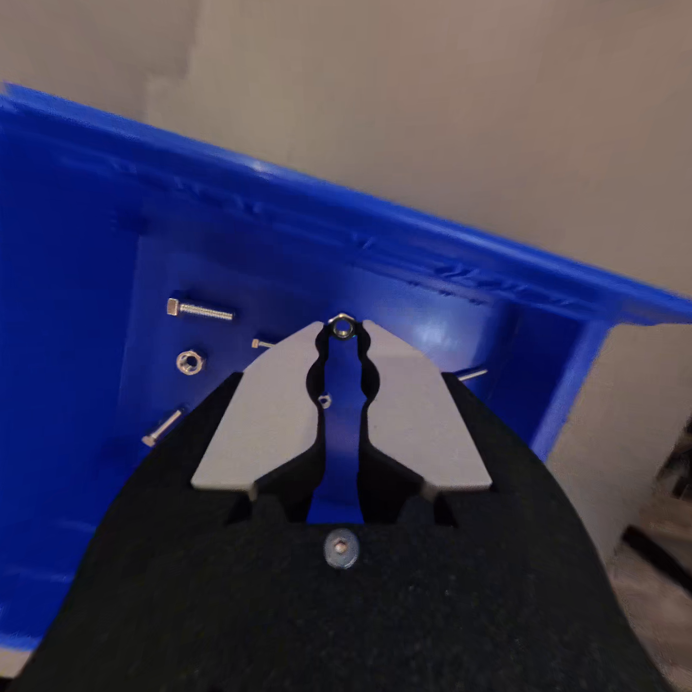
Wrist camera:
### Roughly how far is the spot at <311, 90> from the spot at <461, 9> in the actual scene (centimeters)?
10cm

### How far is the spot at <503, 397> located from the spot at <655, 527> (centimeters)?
168cm

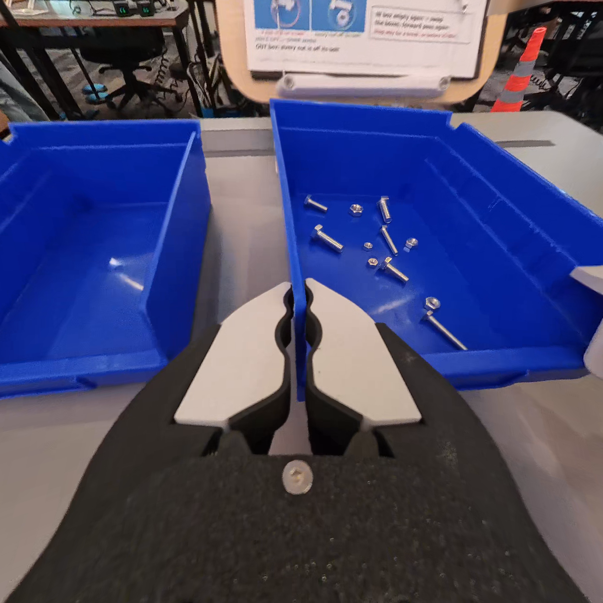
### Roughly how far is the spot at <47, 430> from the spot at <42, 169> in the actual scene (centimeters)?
31cm

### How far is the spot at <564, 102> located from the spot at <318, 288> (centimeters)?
365cm

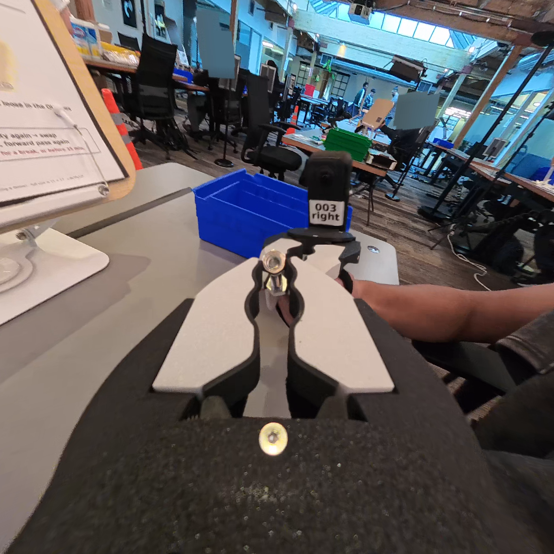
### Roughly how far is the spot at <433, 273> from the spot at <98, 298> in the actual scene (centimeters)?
248cm

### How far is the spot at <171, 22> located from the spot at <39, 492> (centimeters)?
463cm

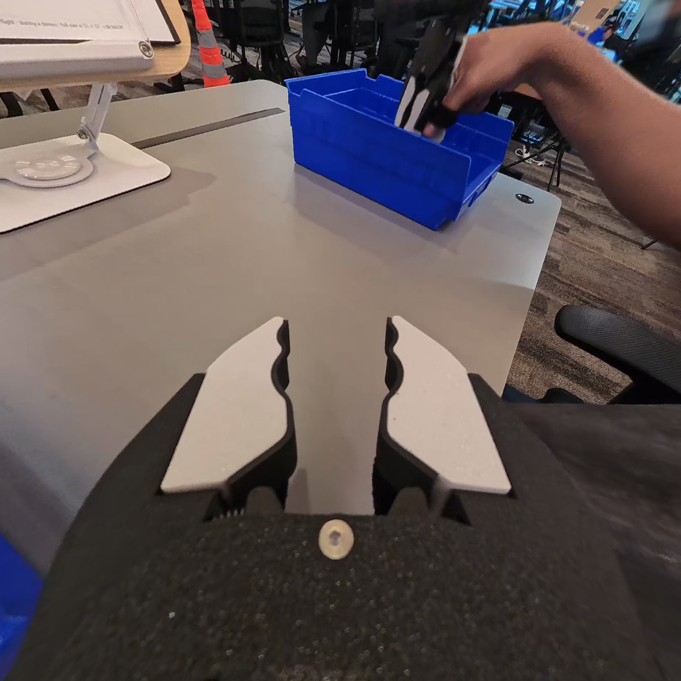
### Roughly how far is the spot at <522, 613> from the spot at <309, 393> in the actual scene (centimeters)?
20cm

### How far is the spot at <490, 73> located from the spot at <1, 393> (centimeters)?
56cm

